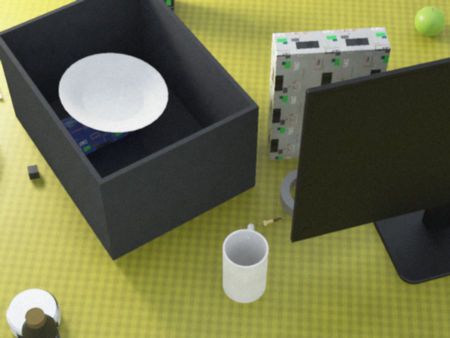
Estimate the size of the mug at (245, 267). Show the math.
Actual size: about 12.8 cm
Edges: (245, 229), (245, 302)
Size in pixels = 302 - 229 = 73 px
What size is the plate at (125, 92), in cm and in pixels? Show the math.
Actual size: about 19.5 cm
Edges: (59, 92), (167, 92)
Size in pixels = 167 - 59 = 108 px
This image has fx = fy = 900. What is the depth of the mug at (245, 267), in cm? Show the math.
Distance from the camera = focal length * actual size / size in pixels = 900 * 12.8 / 73 = 157.8 cm
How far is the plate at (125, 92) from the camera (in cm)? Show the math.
Distance from the camera = focal length * actual size / size in pixels = 900 * 19.5 / 108 = 162.5 cm
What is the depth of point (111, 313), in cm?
151.4
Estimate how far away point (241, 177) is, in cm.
163.1
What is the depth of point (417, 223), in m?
1.616
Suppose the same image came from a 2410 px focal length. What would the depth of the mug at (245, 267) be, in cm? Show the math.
Distance from the camera = focal length * actual size / size in pixels = 2410 * 12.8 / 73 = 422.6 cm
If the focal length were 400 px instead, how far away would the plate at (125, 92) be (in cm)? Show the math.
Distance from the camera = focal length * actual size / size in pixels = 400 * 19.5 / 108 = 72.2 cm
